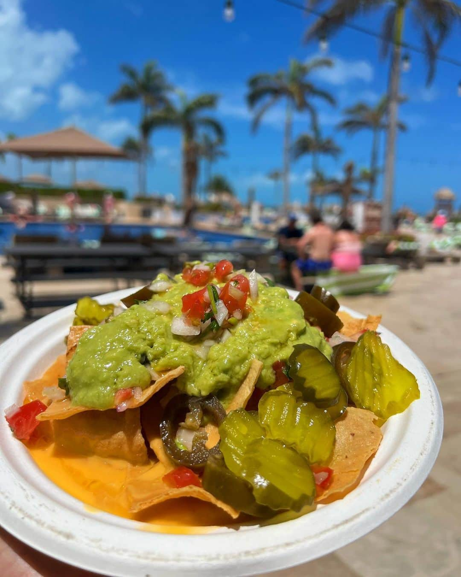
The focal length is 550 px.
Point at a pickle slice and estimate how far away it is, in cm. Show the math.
Pixel: (379, 378)
Endpoints: (357, 341), (398, 411)
Size in pixels = sqrt((398 - 357)^2 + (411 - 341)^2) = 81 px
Physical size: about 3.1 cm
Distance from the camera = focal length * physical size / size in pixels = 550 * 3.1 / 81 = 21.0 cm
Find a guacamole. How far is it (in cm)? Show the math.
Pixel: (168, 351)
Endpoints: (69, 367), (318, 330)
Size in pixels = sqrt((318 - 69)^2 + (367 - 330)^2) = 252 px
Physical size: about 9.6 cm
Distance from the camera = focal length * physical size / size in pixels = 550 * 9.6 / 252 = 21.0 cm
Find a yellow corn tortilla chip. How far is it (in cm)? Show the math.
Pixel: (132, 402)
Endpoints: (37, 417), (182, 373)
Size in pixels = sqrt((182 - 37)^2 + (417 - 373)^2) = 152 px
Physical size: about 5.4 cm
Distance from the camera = focal length * physical size / size in pixels = 550 * 5.4 / 152 = 19.5 cm
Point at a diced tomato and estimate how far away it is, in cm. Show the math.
Pixel: (25, 419)
Endpoints: (14, 434), (41, 401)
Size in pixels = sqrt((41 - 14)^2 + (434 - 401)^2) = 43 px
Physical size: about 1.6 cm
Distance from the camera = focal length * physical size / size in pixels = 550 * 1.6 / 43 = 20.5 cm
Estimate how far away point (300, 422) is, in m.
0.18
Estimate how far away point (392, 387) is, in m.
0.21
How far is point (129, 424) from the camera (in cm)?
20.2
